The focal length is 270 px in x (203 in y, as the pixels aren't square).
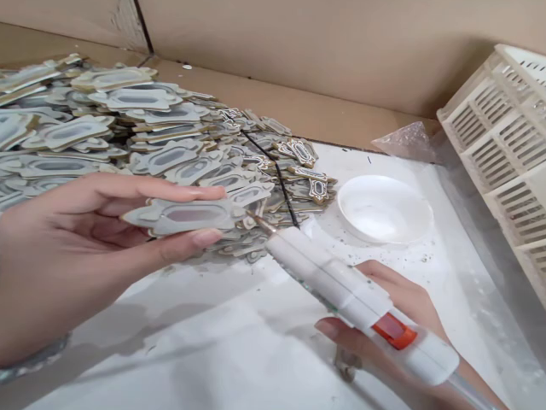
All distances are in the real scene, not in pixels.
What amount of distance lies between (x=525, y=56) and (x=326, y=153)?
329 mm

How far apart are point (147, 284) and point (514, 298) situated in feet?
1.28

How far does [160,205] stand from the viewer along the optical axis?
139 millimetres

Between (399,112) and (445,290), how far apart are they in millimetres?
442

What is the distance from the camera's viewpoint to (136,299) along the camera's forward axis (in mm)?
249

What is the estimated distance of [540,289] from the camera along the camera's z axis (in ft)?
0.72

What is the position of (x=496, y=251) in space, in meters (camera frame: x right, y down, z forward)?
(0.298, 0.084, 0.307)

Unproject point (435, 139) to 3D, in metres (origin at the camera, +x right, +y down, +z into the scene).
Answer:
(0.288, -0.155, 0.425)

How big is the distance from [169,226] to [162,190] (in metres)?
0.02

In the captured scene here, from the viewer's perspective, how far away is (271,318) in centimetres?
24.4

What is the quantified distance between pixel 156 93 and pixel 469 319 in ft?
1.35

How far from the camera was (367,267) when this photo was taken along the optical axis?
187mm

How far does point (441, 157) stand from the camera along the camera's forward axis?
40.5cm

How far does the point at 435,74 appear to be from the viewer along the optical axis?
0.41 m

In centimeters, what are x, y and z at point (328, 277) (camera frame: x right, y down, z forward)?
(2.6, 4.4, 12.1)

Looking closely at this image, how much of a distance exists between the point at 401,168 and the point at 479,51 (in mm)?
278

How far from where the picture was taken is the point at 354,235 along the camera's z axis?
0.30 m

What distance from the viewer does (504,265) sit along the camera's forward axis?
0.965ft
